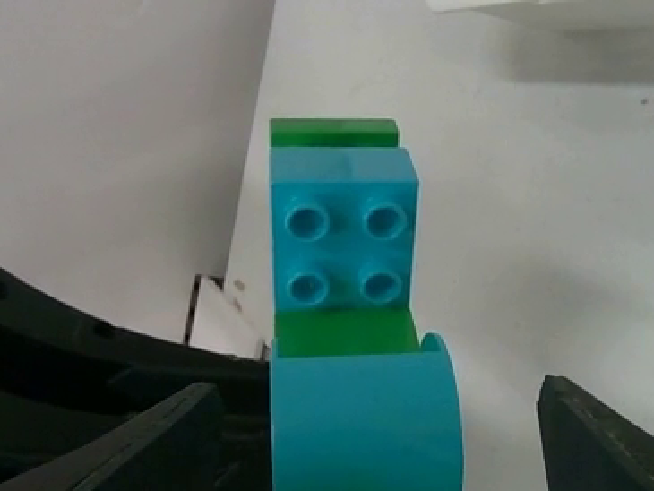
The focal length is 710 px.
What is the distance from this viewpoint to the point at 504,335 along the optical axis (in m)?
0.320

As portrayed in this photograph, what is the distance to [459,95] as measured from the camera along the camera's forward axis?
378 mm

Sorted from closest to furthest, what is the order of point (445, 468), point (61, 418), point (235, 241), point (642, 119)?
point (445, 468), point (61, 418), point (642, 119), point (235, 241)

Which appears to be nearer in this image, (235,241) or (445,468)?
(445,468)

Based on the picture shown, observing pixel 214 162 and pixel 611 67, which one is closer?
pixel 611 67

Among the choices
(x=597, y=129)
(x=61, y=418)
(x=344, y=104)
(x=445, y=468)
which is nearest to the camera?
(x=445, y=468)

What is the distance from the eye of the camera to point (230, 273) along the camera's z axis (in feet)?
2.249

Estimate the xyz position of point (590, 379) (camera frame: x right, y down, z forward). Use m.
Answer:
(0.104, 0.053, 0.269)

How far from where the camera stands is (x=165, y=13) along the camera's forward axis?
27.43 inches

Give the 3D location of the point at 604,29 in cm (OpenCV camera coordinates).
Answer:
(11.4, -8.9, 28.7)

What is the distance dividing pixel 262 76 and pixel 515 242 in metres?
0.411

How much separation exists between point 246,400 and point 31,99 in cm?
54.4

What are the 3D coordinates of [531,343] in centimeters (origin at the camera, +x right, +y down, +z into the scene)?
(9.0, 4.3, 30.3)

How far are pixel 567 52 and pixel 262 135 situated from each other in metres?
0.386

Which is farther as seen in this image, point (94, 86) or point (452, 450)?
point (94, 86)

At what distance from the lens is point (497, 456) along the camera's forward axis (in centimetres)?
31.3

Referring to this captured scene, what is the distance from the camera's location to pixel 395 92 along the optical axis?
0.443m

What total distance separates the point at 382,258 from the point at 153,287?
0.631 meters

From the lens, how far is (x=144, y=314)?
0.760 metres

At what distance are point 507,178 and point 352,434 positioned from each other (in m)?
0.242

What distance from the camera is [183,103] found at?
2.372 feet

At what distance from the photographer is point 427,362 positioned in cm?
12.2

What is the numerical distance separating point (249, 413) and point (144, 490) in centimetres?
10.6
